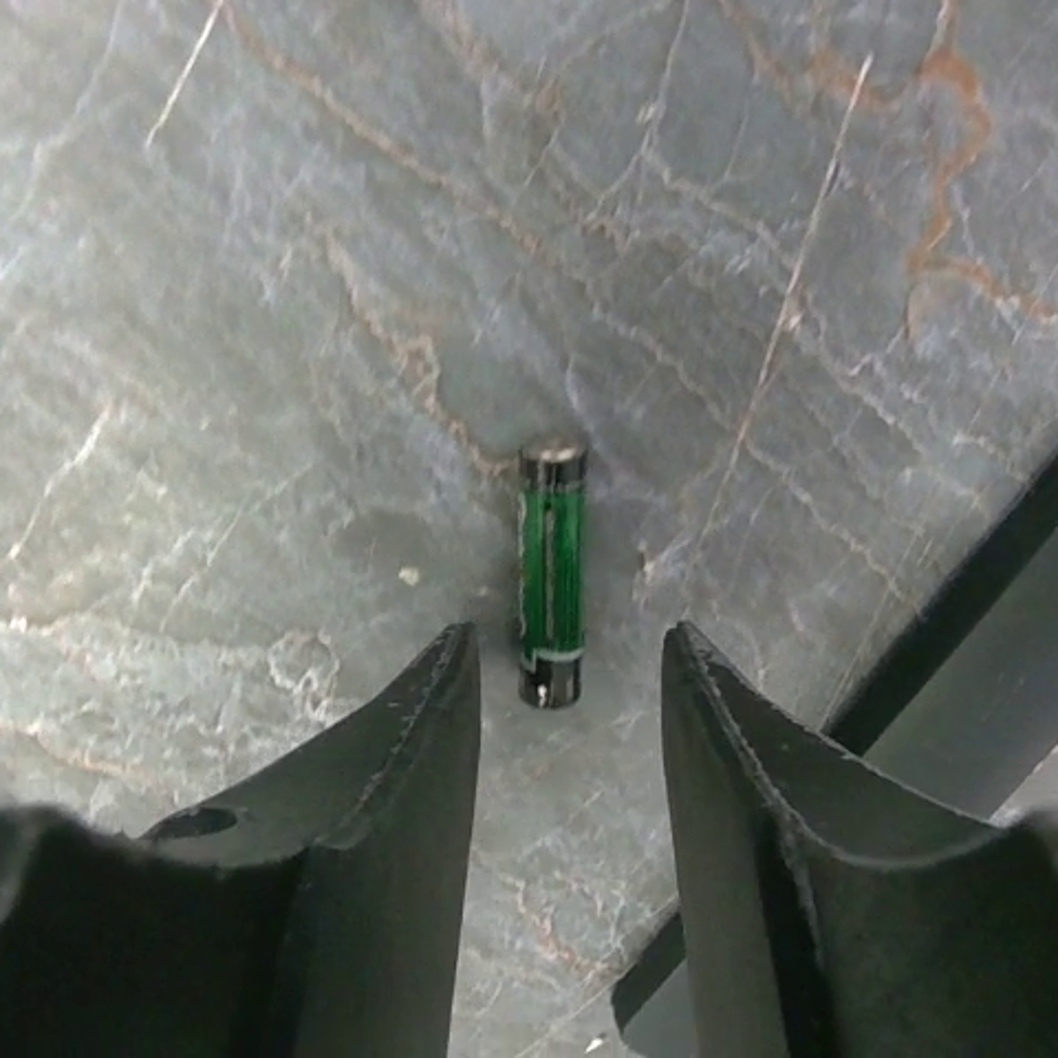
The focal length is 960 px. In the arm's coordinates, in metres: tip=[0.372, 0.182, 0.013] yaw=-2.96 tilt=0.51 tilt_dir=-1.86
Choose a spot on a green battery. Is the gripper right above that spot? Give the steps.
Green battery: at (547, 457)
Where the gripper would land: (566, 632)
Gap right in the image ≈ -0.002 m
Gap up in the image ≈ 0.029 m
Image right, in the arm's axes = (cos(yaw), sin(yaw)) = (cos(-2.96), sin(-2.96)) = (-0.984, -0.181)
Image up, in the arm's axes = (-sin(yaw), cos(yaw)) = (0.181, -0.984)
Move = gap right × image right + gap up × image up = -0.002 × (-0.984, -0.181) + 0.029 × (0.181, -0.984) = (0.007, -0.028) m
Target = tip + move = (0.372, 0.182) + (0.007, -0.028) = (0.379, 0.154) m
Length of the move = √(0.007² + (-0.028)²) = 0.029 m
Lined up (within 0.02 m)? 0.029 ≥ 0.02, so no
